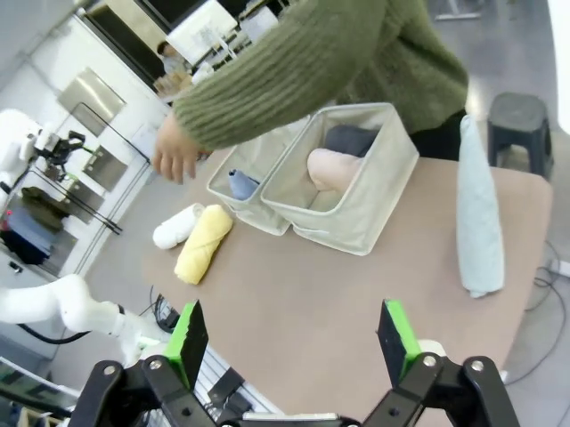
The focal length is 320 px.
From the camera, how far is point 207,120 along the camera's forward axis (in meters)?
0.402

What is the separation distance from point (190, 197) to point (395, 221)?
2.677ft

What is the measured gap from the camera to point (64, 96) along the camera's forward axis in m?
3.246

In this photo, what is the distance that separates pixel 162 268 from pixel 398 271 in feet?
2.560

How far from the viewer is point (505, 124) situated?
3.509ft

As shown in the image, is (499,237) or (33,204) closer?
(499,237)

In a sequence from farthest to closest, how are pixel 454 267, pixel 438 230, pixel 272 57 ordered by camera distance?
1. pixel 438 230
2. pixel 454 267
3. pixel 272 57

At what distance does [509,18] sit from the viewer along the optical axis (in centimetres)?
195.9

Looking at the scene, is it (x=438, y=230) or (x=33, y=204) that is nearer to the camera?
(x=438, y=230)

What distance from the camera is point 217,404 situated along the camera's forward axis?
2.488 feet

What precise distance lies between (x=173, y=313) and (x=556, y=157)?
6.412ft

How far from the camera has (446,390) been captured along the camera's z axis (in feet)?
0.284

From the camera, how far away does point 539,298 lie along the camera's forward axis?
3.387 feet

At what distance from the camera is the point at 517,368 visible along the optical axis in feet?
3.124

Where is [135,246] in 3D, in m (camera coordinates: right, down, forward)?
(-1.665, 0.286, 3.332)

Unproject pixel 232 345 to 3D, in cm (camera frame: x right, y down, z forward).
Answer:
(-11.8, 27.8, 68.0)

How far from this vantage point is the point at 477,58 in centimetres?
195.3

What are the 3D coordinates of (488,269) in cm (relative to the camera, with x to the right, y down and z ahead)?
(30.6, 7.4, 42.0)

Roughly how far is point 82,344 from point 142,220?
67.05 inches

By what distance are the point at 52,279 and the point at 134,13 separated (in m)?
3.685

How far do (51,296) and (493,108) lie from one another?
1809 millimetres

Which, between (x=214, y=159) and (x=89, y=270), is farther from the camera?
(x=89, y=270)

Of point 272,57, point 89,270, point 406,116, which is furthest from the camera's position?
point 89,270
